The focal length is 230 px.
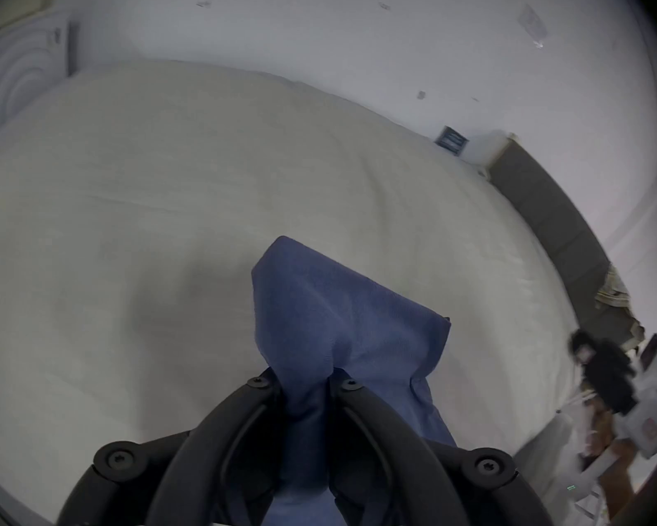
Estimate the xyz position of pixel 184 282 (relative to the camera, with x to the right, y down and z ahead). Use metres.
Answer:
(-0.131, 0.018, 0.187)

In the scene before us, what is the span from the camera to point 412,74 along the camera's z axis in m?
0.766

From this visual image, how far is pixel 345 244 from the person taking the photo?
0.980 ft

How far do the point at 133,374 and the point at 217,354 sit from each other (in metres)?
0.075

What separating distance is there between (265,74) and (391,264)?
825mm

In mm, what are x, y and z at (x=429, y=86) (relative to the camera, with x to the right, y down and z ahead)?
(473, -795, 814)

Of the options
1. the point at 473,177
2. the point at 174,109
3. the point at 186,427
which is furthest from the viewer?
the point at 473,177

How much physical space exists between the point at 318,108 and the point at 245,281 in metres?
0.589

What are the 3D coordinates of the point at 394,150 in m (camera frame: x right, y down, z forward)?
(0.190, -0.318, 0.604)

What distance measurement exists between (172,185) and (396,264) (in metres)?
0.312

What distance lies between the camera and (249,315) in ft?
0.654

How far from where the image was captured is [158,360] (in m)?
0.144

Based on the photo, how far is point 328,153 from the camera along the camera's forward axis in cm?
41.8

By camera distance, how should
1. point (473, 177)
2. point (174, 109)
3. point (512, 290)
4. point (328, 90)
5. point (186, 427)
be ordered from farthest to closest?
point (473, 177) > point (328, 90) > point (512, 290) > point (174, 109) > point (186, 427)

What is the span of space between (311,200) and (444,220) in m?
0.319

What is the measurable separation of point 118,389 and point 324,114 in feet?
2.276

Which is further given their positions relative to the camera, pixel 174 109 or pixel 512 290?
pixel 512 290

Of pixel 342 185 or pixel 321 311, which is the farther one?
pixel 342 185

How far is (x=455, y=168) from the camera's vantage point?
84.3cm

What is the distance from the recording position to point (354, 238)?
312 millimetres

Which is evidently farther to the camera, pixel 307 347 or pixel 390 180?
pixel 390 180

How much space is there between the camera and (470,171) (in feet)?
3.199

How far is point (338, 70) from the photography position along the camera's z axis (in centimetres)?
74.9
